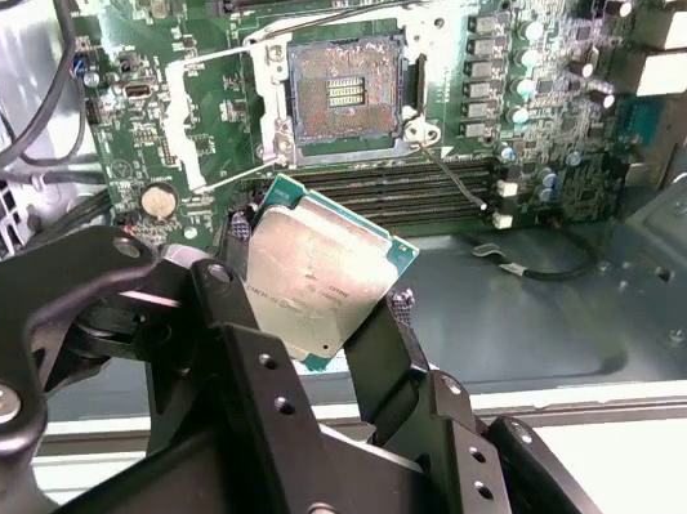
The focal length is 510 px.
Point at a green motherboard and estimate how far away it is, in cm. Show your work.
Location: (361, 98)
Edge pixels: (90, 123), (655, 123)
Size in pixels = 655 - 90 = 565 px
Physical size ~ 30.3 cm
Depth = focal length * physical size / size in pixels = 510 * 30.3 / 565 = 27.4 cm
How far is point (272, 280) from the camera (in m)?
0.149
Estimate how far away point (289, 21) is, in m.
0.252
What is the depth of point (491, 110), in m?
0.275
